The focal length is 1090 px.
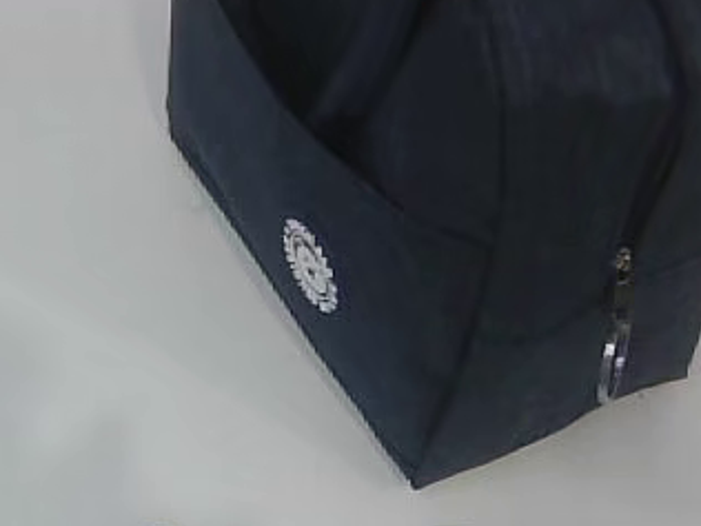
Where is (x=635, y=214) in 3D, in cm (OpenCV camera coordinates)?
(8.3, -1.4, 32.9)

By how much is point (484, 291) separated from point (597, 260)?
37mm

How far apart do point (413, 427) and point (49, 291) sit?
0.163 m

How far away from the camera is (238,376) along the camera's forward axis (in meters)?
0.421

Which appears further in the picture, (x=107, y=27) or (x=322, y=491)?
(x=107, y=27)

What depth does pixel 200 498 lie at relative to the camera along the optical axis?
0.386 m

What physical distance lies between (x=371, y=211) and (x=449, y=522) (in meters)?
0.126

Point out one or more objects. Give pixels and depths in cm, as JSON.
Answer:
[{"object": "lunch bag", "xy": [502, 72], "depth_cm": 27.5}]

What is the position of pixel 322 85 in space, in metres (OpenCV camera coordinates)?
(-0.009, -0.055, 0.343)

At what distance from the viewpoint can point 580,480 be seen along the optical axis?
1.330 feet

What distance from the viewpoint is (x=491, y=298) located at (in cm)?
32.4

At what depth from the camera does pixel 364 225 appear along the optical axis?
339mm

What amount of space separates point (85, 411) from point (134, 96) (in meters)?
0.174

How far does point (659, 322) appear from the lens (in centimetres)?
38.5

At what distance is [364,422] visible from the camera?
1.353 ft

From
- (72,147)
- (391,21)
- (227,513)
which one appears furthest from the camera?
(72,147)

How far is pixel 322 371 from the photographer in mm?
426

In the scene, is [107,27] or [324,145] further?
[107,27]
